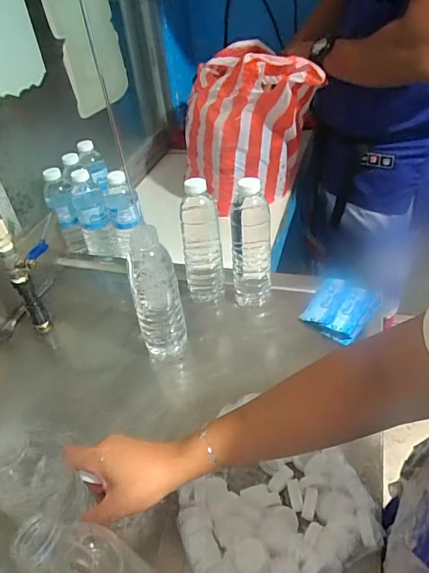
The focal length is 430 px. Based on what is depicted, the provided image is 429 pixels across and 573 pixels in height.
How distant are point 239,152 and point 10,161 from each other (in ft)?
1.468

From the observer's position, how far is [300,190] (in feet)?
3.559

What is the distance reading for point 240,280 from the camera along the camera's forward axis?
26.76 inches

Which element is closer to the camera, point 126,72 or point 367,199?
point 367,199

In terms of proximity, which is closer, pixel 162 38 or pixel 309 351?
pixel 309 351

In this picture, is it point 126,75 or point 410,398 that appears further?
point 126,75

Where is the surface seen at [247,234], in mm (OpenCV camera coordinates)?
(49, -79, 645)

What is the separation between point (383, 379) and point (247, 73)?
2.142ft

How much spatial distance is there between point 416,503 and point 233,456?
163 mm

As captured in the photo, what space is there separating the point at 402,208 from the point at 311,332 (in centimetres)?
45.6

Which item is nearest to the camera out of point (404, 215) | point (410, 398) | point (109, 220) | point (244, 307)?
point (410, 398)

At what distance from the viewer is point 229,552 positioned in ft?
1.346

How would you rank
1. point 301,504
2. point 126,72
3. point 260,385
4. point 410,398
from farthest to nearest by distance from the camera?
point 126,72 > point 260,385 > point 301,504 > point 410,398

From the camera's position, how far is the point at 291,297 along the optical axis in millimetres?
708

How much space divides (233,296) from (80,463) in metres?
0.386

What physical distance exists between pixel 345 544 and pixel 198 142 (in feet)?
2.623

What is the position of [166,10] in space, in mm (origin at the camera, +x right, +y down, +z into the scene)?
(-133, -763, 1186)

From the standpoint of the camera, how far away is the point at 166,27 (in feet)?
3.991

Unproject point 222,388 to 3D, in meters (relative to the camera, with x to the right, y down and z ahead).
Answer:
(0.011, 0.140, 0.587)

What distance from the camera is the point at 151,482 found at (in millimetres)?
402

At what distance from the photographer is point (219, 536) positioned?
42.3cm

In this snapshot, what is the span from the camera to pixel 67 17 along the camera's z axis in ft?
2.737

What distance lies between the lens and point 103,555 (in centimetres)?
28.1
